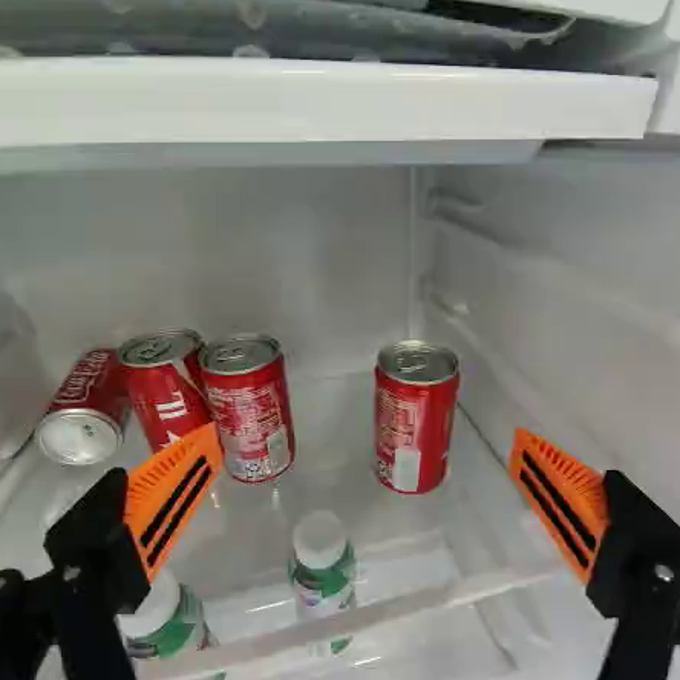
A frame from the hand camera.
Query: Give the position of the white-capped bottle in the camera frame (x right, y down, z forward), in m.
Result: (-0.035, 0.163, 0.274)
